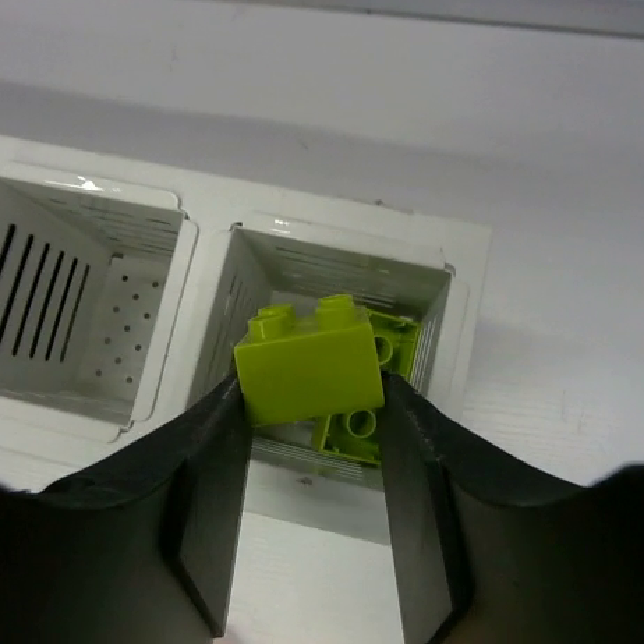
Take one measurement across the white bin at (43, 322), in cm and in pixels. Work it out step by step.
Actual size ≈ 10.3 cm
Opposite edges: (10, 447), (82, 153)
Size in the image = √((82 - 10)² + (447 - 153)²) = 303 px
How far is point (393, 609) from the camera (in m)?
0.281
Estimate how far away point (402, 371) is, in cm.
23.7
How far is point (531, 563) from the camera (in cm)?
4.7
